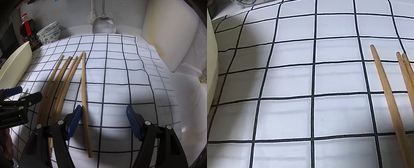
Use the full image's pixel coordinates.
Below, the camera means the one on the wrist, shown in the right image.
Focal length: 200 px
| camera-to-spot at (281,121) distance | 15.6 centimeters |
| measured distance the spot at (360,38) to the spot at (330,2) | 7.0 centimeters |
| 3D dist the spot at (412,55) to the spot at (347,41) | 7.2 centimeters |
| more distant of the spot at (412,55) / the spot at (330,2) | The spot at (330,2) |
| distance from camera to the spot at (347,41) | 20.9 centimeters |
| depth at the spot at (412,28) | 21.5 centimeters |
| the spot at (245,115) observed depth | 16.4 centimeters |
